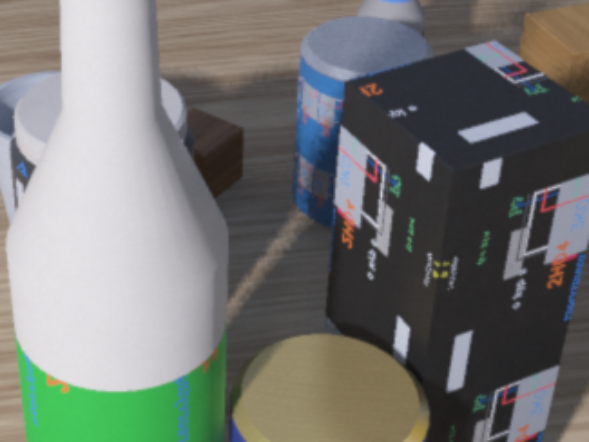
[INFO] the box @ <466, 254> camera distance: 45.1 centimetres.
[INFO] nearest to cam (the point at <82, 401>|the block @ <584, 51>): The point at <82, 401>.
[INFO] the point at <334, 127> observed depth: 67.3 centimetres.
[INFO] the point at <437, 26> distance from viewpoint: 93.0 centimetres.
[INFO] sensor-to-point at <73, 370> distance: 39.6 centimetres.
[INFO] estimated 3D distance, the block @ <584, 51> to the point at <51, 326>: 50.0 centimetres.
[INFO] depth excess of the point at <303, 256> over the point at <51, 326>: 31.1 centimetres.
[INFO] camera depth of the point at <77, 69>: 35.3 centimetres.
